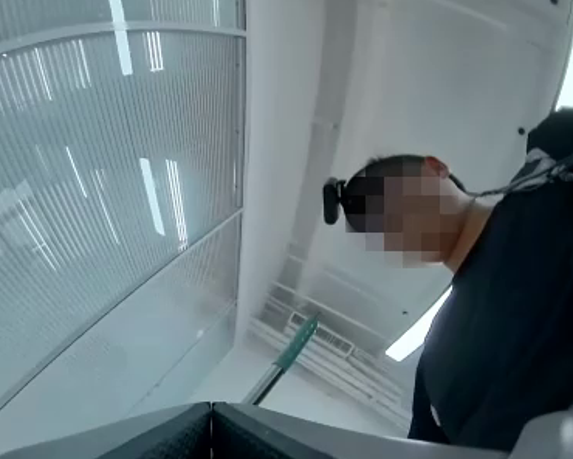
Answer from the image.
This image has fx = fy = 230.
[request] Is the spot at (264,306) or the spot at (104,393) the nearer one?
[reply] The spot at (104,393)
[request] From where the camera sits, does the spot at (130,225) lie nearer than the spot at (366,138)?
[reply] Yep
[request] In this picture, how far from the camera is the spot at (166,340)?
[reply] Approximately 1.32 m
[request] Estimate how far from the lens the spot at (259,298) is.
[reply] Approximately 2.92 m
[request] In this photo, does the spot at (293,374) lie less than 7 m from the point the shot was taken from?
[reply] Yep
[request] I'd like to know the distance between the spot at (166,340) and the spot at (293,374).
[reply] Approximately 2.26 m
